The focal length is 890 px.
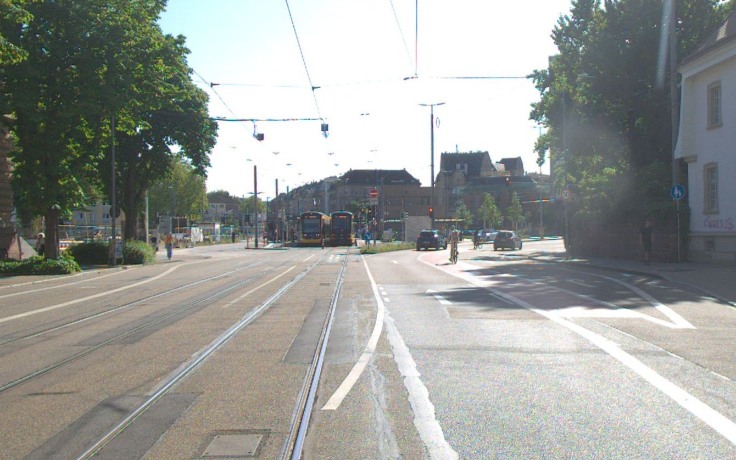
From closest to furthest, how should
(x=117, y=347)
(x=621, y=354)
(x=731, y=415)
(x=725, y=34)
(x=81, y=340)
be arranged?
1. (x=731, y=415)
2. (x=621, y=354)
3. (x=117, y=347)
4. (x=81, y=340)
5. (x=725, y=34)

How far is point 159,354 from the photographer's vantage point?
11.3 metres

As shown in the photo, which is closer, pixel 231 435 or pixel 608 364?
pixel 231 435

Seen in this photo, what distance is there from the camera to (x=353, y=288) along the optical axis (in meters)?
23.7

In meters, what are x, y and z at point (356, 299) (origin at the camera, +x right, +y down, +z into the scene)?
(-0.25, 1.47, 19.62)

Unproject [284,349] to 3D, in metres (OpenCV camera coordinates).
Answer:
(-1.07, 1.48, 11.59)

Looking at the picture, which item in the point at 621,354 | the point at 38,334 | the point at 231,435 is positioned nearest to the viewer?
the point at 231,435

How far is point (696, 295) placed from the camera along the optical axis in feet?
68.7

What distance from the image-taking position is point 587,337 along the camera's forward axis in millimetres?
12866

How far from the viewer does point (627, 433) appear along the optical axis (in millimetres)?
6784

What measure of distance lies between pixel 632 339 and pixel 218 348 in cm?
590

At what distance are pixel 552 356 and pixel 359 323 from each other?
170 inches

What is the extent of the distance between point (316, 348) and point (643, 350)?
170 inches

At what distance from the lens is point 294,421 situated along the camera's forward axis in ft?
23.7

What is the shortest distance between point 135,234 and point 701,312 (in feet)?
129

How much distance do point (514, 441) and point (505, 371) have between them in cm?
327

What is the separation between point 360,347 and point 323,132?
1058 inches

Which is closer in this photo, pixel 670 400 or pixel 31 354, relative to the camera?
pixel 670 400

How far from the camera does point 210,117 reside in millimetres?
48896

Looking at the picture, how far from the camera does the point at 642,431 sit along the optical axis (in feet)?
22.5

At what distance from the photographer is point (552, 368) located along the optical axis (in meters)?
10.0

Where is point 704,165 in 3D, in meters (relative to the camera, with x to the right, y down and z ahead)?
(13.87, -2.53, 35.64)

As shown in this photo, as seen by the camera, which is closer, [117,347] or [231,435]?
[231,435]
